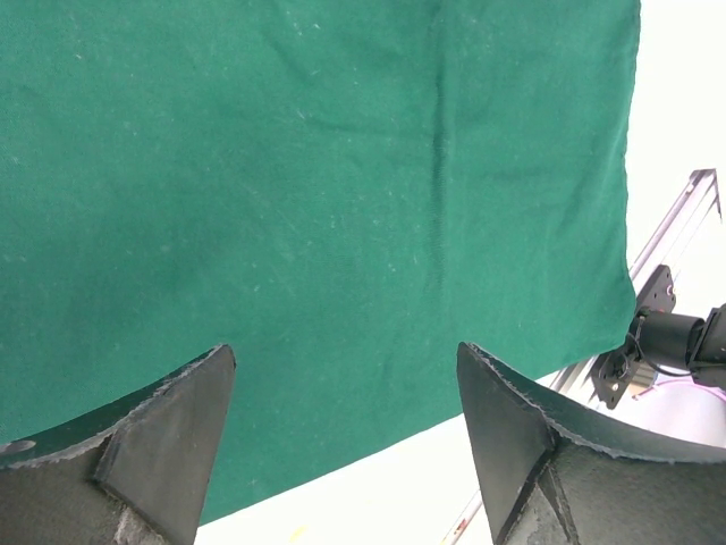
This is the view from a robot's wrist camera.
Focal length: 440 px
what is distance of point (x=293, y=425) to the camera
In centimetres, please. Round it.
I'd say 28 centimetres.

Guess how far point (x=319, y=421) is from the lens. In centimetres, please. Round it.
Approximately 29 centimetres.

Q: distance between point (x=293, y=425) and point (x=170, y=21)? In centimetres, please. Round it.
They're about 23 centimetres apart.

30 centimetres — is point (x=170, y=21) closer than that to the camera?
yes

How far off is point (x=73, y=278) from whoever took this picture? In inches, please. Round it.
8 inches or so.

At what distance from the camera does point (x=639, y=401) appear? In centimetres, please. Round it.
Approximately 58 centimetres.

